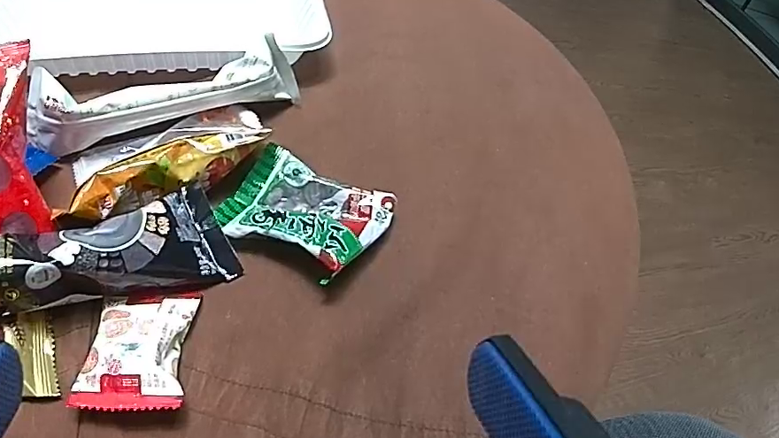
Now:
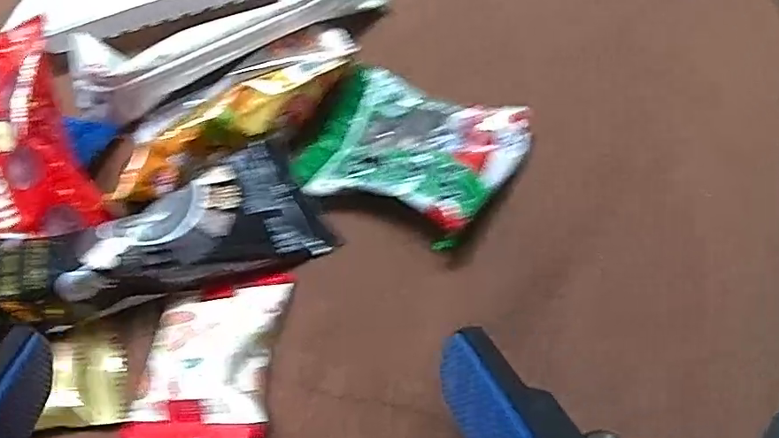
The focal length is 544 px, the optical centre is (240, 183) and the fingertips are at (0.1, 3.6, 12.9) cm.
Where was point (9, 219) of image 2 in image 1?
out of view
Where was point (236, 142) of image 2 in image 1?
[170, 185]
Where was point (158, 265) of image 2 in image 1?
[109, 268]
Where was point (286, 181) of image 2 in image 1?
[207, 221]
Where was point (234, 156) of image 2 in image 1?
[167, 195]
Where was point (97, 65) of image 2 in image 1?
[53, 99]
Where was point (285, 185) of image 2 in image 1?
[207, 224]
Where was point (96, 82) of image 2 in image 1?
[49, 114]
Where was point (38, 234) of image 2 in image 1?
out of view
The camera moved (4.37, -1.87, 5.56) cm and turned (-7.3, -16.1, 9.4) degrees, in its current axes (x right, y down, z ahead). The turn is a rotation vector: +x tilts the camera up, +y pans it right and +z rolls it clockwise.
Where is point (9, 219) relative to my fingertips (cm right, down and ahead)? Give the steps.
In image 1: out of view, so can't triangulate
Depth by eye ~ 22.1 cm
Right of the camera ~ -10.0 cm
Down from the camera ~ 1.6 cm
From the fingertips = (right, down, depth) - fingertips = (-10.0, 1.6, 22.1) - (0.1, 3.6, 12.9) = (-10.1, -2.0, 9.2) cm
Between the fingers? no
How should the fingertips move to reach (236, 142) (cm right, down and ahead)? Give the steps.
In image 1: (170, 185)
Lens distortion: small
With the camera's turn undone = (170, 185) rotated by (7.3, 16.1, -9.4) degrees = (319, 114)
Disparity in x = 319 - 236 = 83 px
Pixels from centre = 319 - 240 = 79 px
Depth = (focal length * move right - pixels from centre * move ahead) / disparity = (544 * 4.37 - 79 * 5.56) / 83 = (2377.28 - 439.24) / 83 = 1938.04 / 83 = 23.3 cm
Right of the camera = (x - centre x) * depth / focal length = (236 - 240) * 23.3 / 544 = -0.2 cm
Down from the camera = (y - centre y) * depth / focal length = (142 - 183) * 23.3 / 544 = -1.8 cm
From the fingertips = (right, down, depth) - fingertips = (-0.2, -1.8, 23.3) - (0.1, 3.6, 12.9) = (-0.3, -5.4, 10.4) cm
Between the fingers? no
